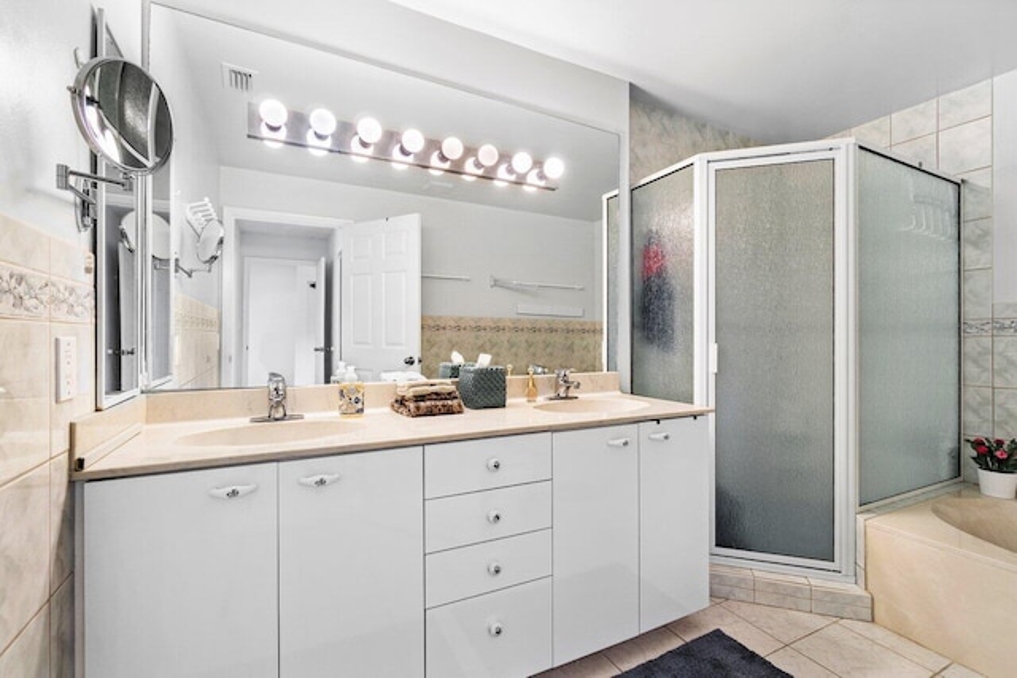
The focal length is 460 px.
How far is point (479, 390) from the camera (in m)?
1.765
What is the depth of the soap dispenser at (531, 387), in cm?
203.7
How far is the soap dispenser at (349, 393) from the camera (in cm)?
160.8
